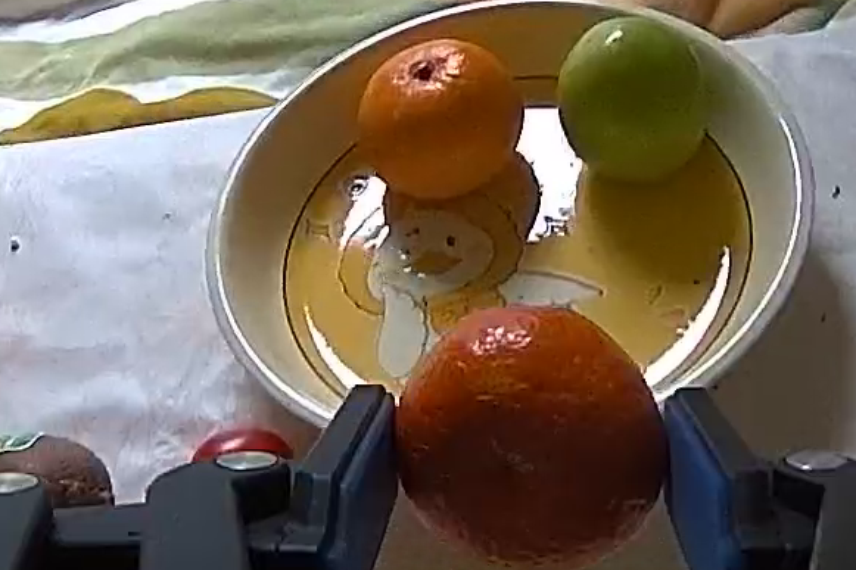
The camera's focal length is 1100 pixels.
Input: Scanning upward from the bottom edge of the image, which of the small tangerine at (529, 435) or the green fruit at (632, 96) do you hit first?
[A] the green fruit
[B] the small tangerine
Output: [B]
Input: A gripper starting at the camera moves straight at a fixed speed. Which of the green fruit at (632, 96) or the small tangerine at (529, 435) takes less time to reach?
[A] the green fruit
[B] the small tangerine
Output: [B]
Input: Suppose the green fruit at (632, 96) were placed in the small tangerine at (529, 435)'s spot. Would it appear larger in the camera image than it does now?
[A] yes
[B] no
Output: [A]
Input: Would you need to subtract from the yellow bowl at (765, 130)'s x-coordinate to reach the centre's x?
[A] yes
[B] no
Output: [A]
Input: If the camera turned toward the yellow bowl at (765, 130) and badly overshot, from which edge of the view would the yellow bowl at (765, 130) leave, right or left?
[A] left
[B] right
Output: [A]
Input: If the items were listed from top to bottom as they appear in the image, would the small tangerine at (529, 435) come before the green fruit at (632, 96)?
[A] yes
[B] no
Output: [B]
